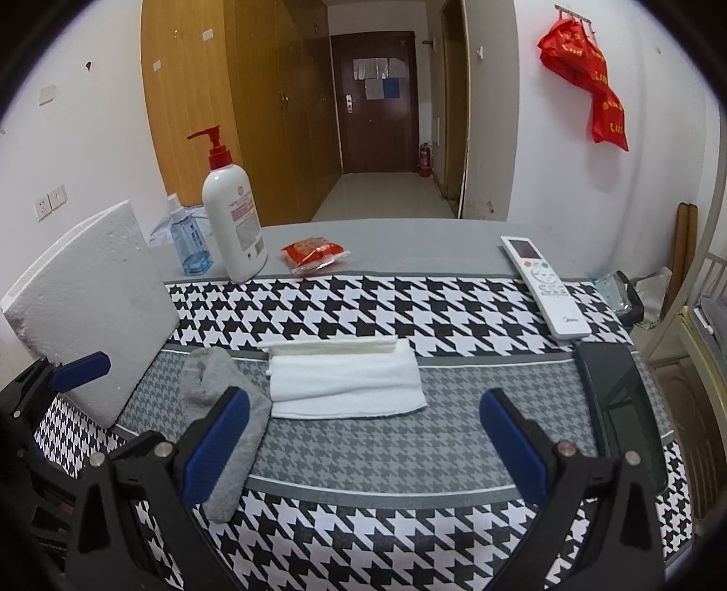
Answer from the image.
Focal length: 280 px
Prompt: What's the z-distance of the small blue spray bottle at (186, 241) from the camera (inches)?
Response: 13 inches

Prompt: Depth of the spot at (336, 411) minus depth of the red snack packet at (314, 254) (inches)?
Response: -5 inches

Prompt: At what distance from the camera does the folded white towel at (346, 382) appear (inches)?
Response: 8 inches

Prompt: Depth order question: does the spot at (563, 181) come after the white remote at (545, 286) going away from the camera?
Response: Yes

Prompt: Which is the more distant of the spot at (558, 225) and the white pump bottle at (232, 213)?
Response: The spot at (558, 225)

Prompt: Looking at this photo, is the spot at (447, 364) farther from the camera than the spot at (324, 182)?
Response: No

